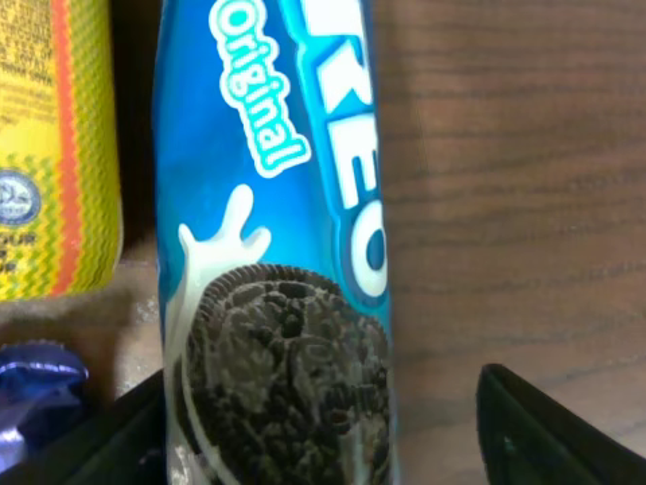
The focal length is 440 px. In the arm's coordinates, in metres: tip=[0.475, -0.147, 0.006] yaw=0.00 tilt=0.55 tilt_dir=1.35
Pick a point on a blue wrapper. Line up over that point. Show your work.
Blue wrapper: pixel (273, 294)
Where the gripper would land: (324, 400)
Offset right in the picture ≈ -0.012 m
Offset up in the picture ≈ 0.024 m
Picture right, in the arm's axes = (cos(yaw), sin(yaw)) = (cos(0.00), sin(0.00)) = (1.000, 0.000)
Picture up, in the arm's axes = (-sin(yaw), cos(yaw)) = (0.000, 1.000)
Move = offset right × picture right + offset up × picture up = -0.012 × (1.000, 0.000) + 0.024 × (0.000, 1.000) = (-0.012, 0.024) m
Goal = tip + move = (0.475, -0.147) + (-0.012, 0.024) = (0.463, -0.123) m
Length of the move = √((-0.012)² + 0.024²) = 0.027 m
Lined up before moving (within 0.02 m)? 0.027 ≥ 0.02, so no
